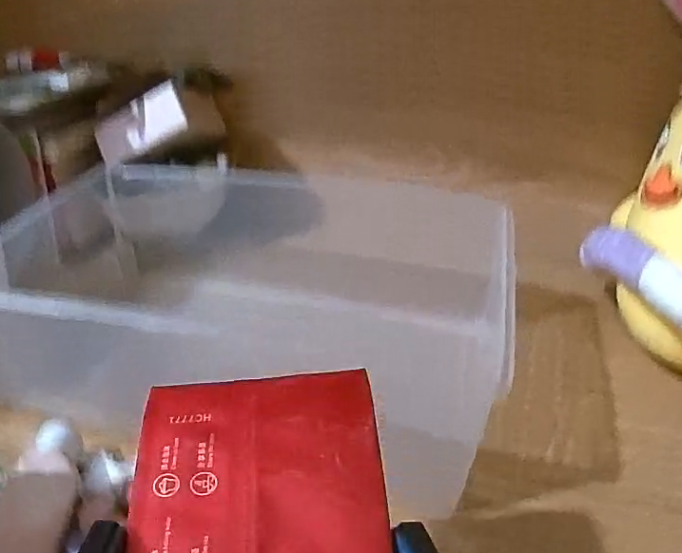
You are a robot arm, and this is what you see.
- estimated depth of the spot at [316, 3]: 395 millimetres
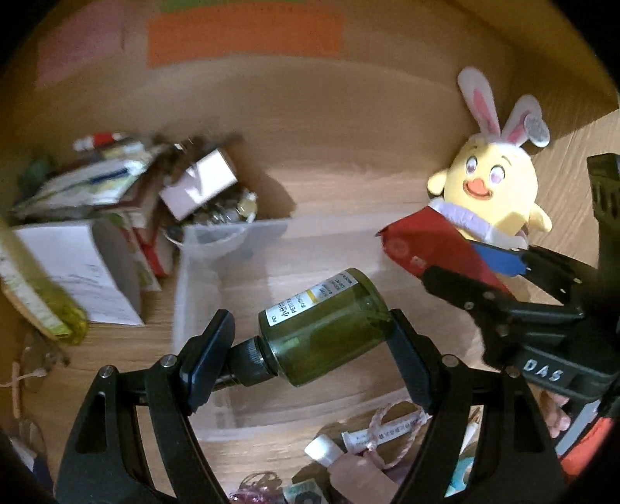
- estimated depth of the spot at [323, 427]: 154 millimetres
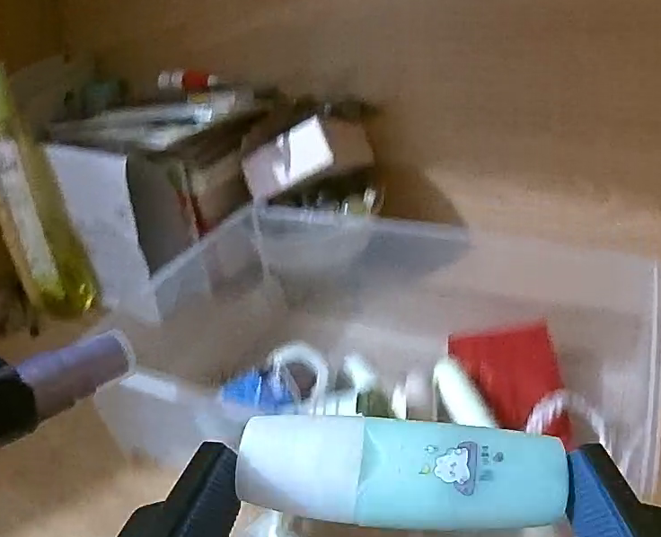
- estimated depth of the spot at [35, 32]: 492 millimetres
